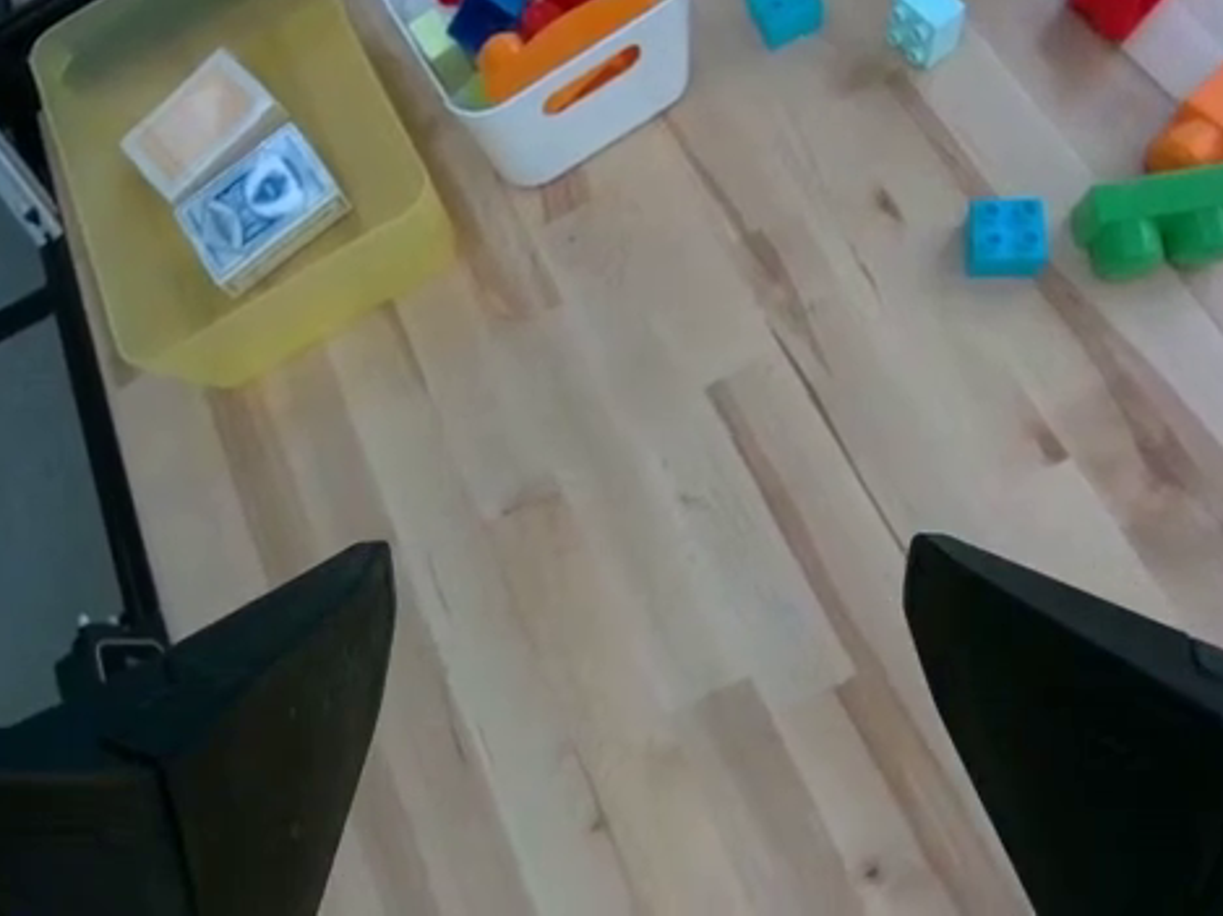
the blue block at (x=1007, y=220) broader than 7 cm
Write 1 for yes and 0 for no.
0
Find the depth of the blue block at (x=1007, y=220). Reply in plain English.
About 39.9 cm from the camera.
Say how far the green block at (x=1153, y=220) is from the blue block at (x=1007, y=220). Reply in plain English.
It's about 6.0 cm.
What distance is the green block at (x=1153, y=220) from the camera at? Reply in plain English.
37.7 cm or so.
